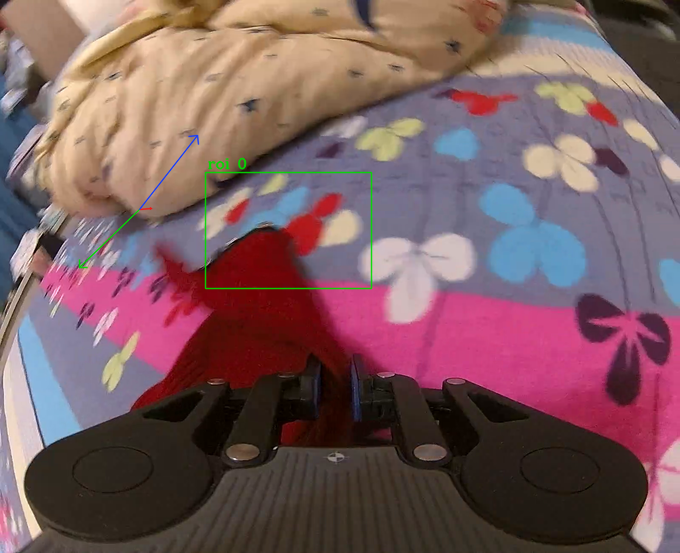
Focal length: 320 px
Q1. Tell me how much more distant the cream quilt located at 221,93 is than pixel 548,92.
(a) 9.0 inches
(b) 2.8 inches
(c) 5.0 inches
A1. b

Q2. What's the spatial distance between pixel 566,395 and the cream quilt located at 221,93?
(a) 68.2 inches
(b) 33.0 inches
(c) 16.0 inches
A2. c

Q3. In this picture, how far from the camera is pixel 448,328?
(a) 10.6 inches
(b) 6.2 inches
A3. b

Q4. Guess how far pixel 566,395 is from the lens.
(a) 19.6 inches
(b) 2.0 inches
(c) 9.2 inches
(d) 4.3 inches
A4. d

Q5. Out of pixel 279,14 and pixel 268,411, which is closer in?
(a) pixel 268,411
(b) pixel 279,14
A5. a

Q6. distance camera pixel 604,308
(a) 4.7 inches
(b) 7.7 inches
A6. a

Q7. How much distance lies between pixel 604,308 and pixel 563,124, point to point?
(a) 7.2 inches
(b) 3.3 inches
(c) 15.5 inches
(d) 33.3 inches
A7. a

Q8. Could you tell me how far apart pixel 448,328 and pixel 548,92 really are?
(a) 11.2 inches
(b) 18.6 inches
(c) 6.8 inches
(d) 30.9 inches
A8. a

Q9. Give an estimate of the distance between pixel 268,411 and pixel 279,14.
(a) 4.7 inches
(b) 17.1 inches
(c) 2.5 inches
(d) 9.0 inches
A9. b

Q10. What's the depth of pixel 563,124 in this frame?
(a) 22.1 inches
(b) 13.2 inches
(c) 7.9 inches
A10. c

